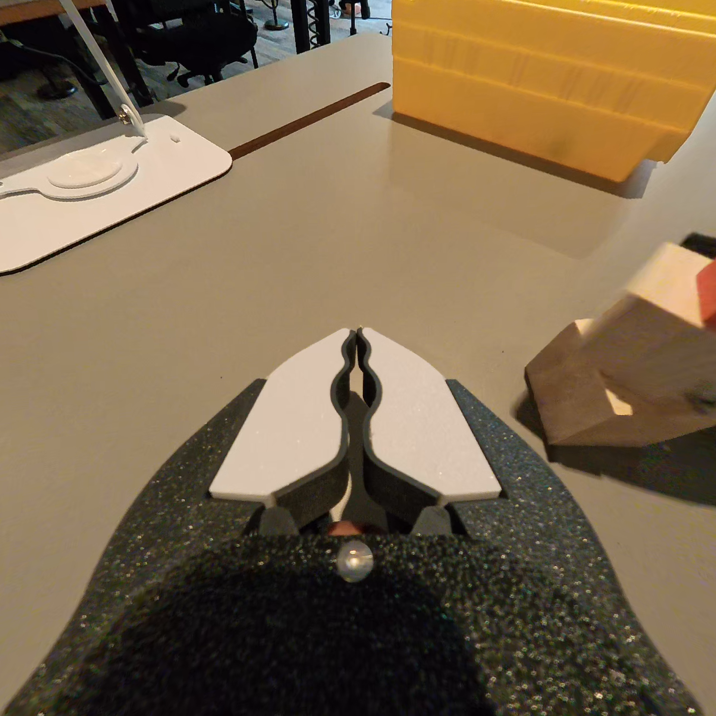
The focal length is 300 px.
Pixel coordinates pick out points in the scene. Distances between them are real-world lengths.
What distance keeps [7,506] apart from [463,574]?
0.713ft

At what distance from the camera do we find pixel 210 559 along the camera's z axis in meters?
0.050

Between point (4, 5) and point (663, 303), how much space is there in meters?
1.659

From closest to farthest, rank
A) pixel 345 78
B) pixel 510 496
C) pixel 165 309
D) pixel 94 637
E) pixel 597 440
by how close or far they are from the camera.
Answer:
pixel 94 637, pixel 510 496, pixel 597 440, pixel 165 309, pixel 345 78

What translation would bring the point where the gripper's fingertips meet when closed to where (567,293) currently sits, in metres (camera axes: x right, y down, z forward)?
(0.156, -0.038, 0.079)

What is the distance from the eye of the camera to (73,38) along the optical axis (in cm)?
104.6

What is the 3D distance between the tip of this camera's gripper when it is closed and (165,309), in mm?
154

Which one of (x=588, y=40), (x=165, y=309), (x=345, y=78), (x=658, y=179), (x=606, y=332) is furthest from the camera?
(x=345, y=78)

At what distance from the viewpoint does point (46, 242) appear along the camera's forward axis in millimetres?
238

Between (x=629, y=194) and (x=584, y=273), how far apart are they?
13.5 centimetres

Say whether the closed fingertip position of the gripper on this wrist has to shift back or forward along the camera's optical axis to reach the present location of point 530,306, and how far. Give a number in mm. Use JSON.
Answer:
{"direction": "forward", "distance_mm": 73}

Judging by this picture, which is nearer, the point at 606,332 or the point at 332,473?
the point at 332,473

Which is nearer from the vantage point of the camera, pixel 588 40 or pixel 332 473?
pixel 332 473

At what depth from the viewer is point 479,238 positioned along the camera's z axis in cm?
25.3

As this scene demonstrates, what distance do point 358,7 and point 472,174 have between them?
3.532m

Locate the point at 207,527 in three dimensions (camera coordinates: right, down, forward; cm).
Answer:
(-2.9, 3.3, 5.8)

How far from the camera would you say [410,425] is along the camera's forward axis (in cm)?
8.1

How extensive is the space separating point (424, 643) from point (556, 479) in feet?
0.150

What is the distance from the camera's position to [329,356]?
0.354 feet

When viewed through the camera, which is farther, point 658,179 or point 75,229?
point 658,179

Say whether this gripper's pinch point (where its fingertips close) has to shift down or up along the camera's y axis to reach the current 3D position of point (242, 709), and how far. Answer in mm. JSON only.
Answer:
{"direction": "down", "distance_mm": 52}

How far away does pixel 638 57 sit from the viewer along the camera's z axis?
22.8cm

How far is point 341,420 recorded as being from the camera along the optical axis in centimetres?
8.2

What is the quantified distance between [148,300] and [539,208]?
13.22 inches

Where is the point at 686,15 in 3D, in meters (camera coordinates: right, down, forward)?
(0.343, -0.357, 0.313)

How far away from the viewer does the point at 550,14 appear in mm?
237

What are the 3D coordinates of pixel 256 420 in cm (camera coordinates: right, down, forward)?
(-2.7, 1.7, 8.1)
